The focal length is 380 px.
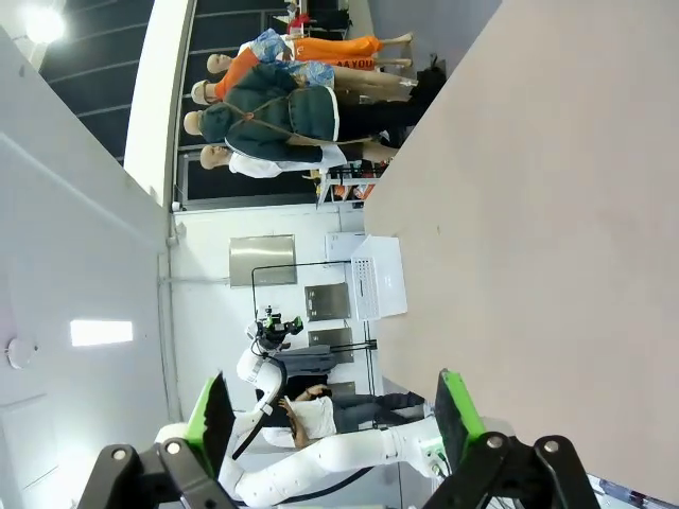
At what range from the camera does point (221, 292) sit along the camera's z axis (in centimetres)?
412.4

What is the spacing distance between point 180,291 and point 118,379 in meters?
1.550

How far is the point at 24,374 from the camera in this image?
1508 millimetres

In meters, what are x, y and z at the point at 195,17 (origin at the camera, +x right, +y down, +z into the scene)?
(-1.994, -3.430, 4.176)

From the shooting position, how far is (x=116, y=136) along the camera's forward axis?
3.726 metres

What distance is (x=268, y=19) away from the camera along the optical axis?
435.9 cm

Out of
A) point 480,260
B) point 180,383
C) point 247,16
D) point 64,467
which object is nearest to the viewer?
point 480,260

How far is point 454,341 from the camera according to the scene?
2.243ft

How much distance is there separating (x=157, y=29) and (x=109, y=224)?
3009 millimetres

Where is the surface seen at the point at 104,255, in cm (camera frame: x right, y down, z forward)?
(-186.5, -11.4, 262.1)

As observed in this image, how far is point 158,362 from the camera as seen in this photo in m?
3.499

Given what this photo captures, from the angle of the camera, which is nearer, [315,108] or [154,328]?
[315,108]

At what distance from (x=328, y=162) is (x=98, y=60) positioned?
3769 millimetres

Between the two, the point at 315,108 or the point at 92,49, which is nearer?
the point at 315,108

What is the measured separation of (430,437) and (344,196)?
9.557 ft

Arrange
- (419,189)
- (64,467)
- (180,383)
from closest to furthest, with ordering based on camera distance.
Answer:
(419,189), (64,467), (180,383)

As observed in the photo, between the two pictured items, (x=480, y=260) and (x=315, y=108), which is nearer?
(x=480, y=260)

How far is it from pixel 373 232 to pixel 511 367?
0.761m

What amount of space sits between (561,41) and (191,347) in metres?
4.267

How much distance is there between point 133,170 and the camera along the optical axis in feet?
12.175

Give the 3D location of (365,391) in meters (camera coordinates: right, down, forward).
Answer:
(0.263, 1.393, 4.232)

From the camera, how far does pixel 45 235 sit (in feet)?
6.035

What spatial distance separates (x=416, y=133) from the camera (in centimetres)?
78.3
